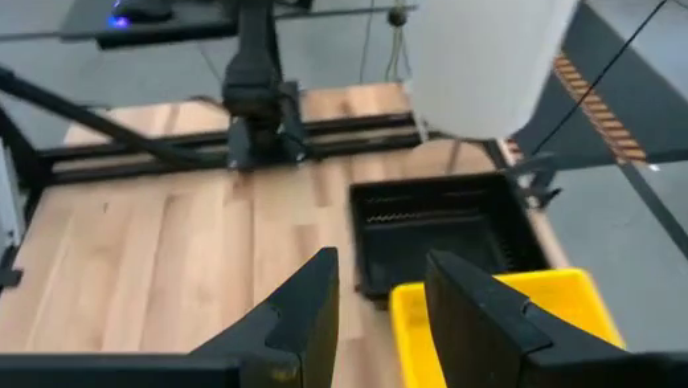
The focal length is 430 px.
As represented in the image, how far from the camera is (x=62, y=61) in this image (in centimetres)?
248.7

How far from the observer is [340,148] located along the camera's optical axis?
728 mm

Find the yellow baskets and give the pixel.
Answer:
(559, 295)

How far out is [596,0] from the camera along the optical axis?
9.868ft

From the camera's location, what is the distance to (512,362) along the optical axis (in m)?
0.063

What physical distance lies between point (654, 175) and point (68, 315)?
2.251m

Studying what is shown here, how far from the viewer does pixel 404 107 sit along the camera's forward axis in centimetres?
80.3

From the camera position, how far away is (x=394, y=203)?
25.19 inches

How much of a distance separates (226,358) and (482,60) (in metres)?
0.493

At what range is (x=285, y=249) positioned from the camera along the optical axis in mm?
618

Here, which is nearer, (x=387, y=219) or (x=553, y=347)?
(x=553, y=347)

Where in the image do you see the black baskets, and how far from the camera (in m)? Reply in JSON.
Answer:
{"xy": [441, 233], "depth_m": 0.634}

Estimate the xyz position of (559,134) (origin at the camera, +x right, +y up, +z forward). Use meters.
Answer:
(1.070, 0.297, 2.109)

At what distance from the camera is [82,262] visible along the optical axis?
60.9cm

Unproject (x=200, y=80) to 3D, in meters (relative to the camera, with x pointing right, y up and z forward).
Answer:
(-0.791, 0.627, 2.347)

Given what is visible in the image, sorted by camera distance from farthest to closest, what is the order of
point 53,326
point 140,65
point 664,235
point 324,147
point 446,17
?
point 140,65
point 664,235
point 324,147
point 53,326
point 446,17

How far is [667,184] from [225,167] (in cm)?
201.5

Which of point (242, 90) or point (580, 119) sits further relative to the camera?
point (580, 119)

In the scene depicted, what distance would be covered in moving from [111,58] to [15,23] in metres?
0.917
